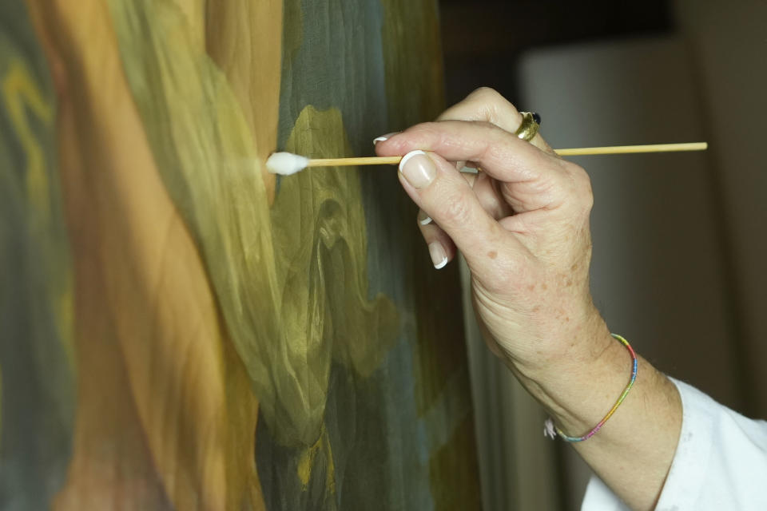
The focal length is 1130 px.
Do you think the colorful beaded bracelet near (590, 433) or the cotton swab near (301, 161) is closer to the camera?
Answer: the cotton swab
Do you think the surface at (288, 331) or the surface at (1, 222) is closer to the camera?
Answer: the surface at (1, 222)
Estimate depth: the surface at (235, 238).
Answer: 38.9 cm
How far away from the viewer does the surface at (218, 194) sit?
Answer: 37.9 cm
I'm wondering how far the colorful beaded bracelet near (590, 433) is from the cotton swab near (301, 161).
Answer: 19.6 cm
